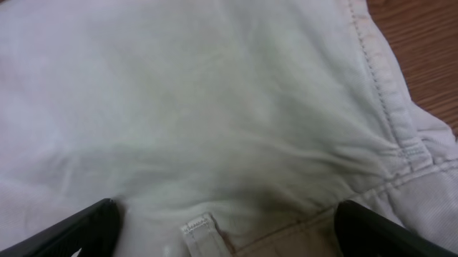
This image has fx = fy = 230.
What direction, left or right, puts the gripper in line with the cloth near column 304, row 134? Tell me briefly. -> Right, I think.
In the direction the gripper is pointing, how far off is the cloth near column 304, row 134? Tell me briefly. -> That'd be 2.1 cm.
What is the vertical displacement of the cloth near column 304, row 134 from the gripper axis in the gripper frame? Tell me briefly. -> 2.6 cm up in the wrist view.
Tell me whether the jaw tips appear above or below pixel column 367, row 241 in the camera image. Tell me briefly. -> The jaw tips appear above pixel column 367, row 241 in the camera image.
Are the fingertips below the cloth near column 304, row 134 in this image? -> Yes.
